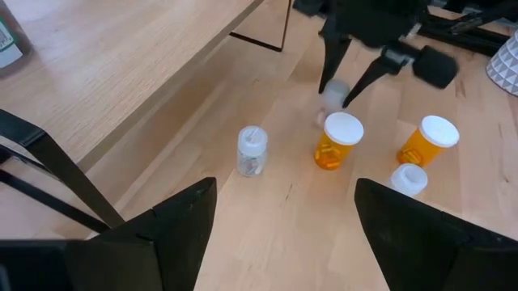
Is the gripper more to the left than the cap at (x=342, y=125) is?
Yep.

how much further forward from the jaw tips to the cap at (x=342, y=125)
0.203 m.

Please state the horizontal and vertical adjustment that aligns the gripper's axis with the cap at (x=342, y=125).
0.085 m right, 0.025 m down.

